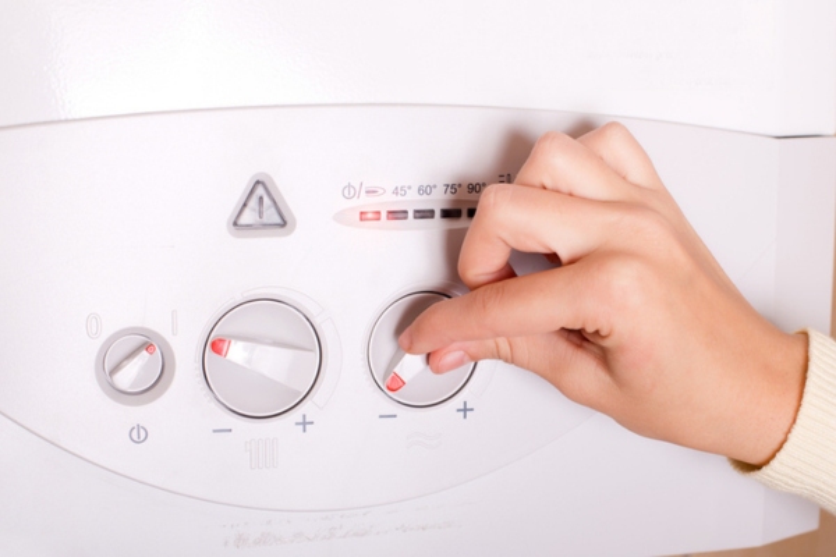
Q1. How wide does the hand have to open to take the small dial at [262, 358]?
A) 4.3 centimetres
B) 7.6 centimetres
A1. A)

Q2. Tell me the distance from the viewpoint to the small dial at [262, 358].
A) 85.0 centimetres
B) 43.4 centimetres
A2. B)

